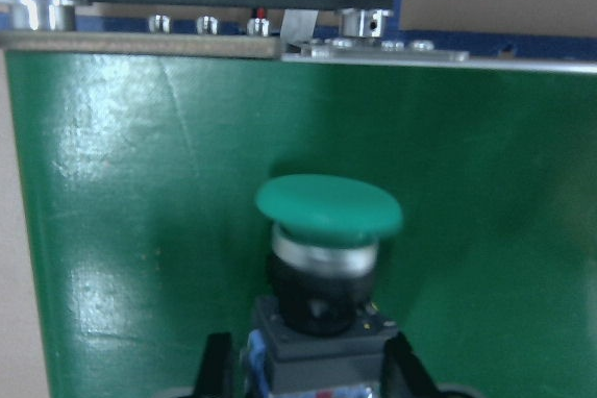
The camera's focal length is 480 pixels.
**Question:** lateral/vertical alignment correction for the green button at (324, 210)
I need it in cm.
**Answer:** 0.4 right / 5.3 up

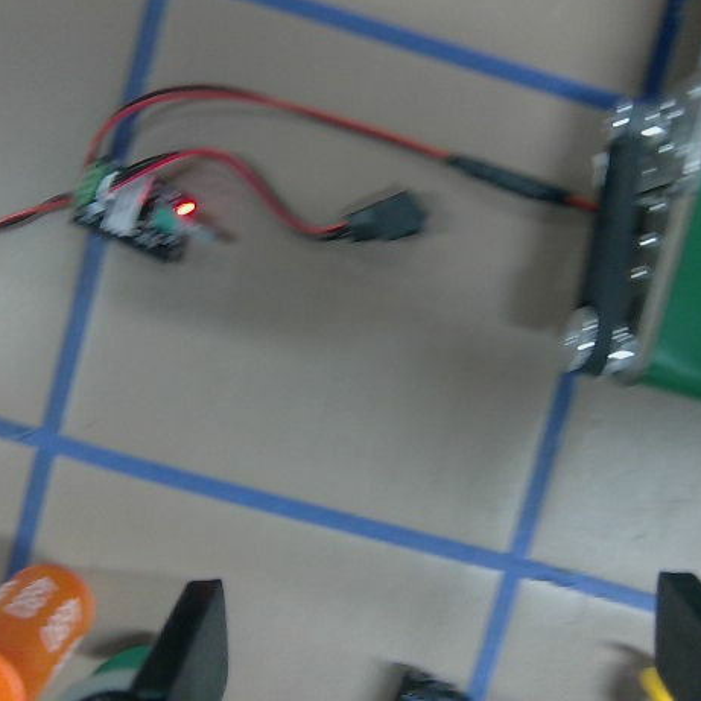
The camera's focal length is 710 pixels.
**Question:** lateral/vertical alignment correction for the orange cylinder at (12, 643)
I need it in cm.
**Answer:** 16.1 left / 7.9 down

